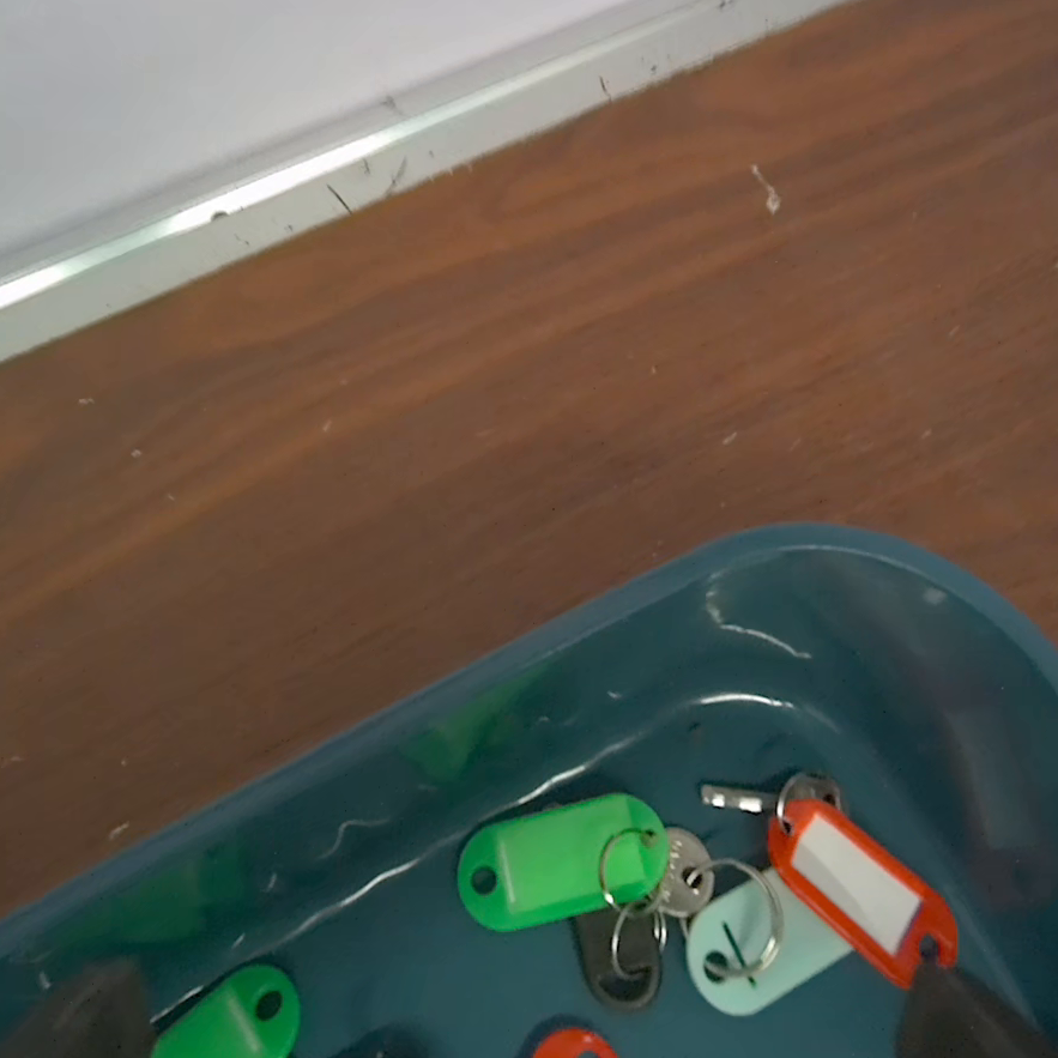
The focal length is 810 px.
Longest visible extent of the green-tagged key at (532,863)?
4.9 centimetres.
